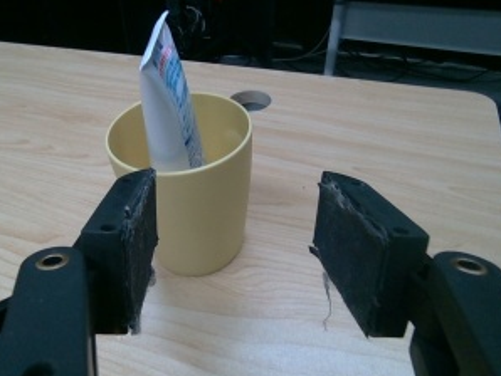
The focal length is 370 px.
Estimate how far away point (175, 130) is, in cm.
17.6
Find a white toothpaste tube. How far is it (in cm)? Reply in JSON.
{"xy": [167, 93], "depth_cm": 16.2}
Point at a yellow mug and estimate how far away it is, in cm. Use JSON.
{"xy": [197, 212], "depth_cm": 20.3}
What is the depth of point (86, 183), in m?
0.340
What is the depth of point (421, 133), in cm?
35.2
